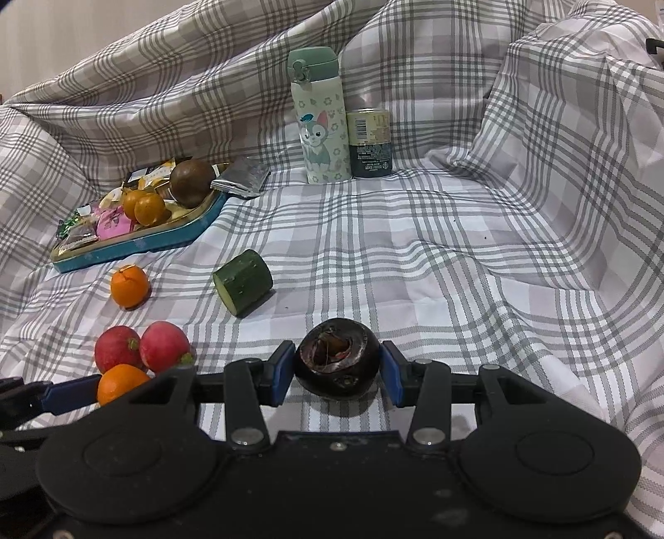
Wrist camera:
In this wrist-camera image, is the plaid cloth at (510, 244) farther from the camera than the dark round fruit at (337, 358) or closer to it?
Farther.

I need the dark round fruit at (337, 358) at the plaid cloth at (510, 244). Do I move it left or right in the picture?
Right.

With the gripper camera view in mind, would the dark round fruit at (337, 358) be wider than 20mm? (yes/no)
Yes.

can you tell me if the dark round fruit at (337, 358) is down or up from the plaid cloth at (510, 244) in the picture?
Down.

